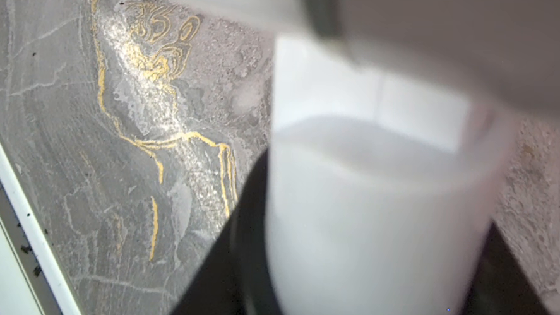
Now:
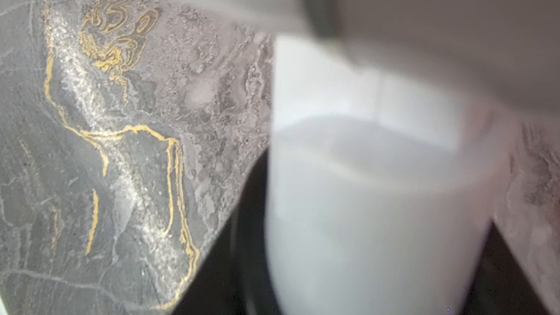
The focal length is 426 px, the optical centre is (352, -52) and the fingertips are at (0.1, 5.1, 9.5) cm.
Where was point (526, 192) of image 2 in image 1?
out of view
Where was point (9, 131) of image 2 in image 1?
[70, 143]
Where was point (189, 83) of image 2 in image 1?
[234, 87]
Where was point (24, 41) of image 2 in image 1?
[76, 56]
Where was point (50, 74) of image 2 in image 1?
[102, 86]
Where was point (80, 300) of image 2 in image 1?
[148, 304]
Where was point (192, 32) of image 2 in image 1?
[234, 36]
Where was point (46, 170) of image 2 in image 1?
[106, 179]
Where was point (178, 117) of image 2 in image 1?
[227, 122]
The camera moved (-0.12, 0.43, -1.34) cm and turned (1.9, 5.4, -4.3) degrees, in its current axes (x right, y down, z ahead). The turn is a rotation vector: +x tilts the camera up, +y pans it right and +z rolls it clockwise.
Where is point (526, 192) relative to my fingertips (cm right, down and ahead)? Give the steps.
In image 1: out of view, so can't triangulate
Estimated depth: about 28.5 cm
Right of the camera: about 11.7 cm
Down from the camera: about 15.3 cm
Offset = (right, down, depth) - fingertips = (11.7, 15.3, 28.5) - (0.1, 5.1, 9.5) = (11.6, 10.2, 19.0) cm
Would the fingertips close on that exact spot? no
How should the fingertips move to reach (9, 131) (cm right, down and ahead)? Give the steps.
In image 1: (70, 143)
Lens distortion: small
Without the rotation = (70, 143) rotated by (-1.9, -5.4, 4.3) degrees = (-13, 150)
Shift in x = -13 - 9 = -22 px
Pixels from centre = -13 - 352 = -365 px
Depth = (focal length * move right - pixels from centre * move ahead) / shift = (426 * (-0.12) - (-365) * (-1.34)) / (-22) = (-51.12 - 489.1) / (-22) = -540.22 / (-22) = 24.6 cm
Right of the camera: about -19.9 cm
Down from the camera: about 9.9 cm
Offset = (right, down, depth) - fingertips = (-19.9, 9.9, 24.6) - (0.1, 5.1, 9.5) = (-20.0, 4.8, 15.1) cm
Would the fingertips close on that exact spot? no
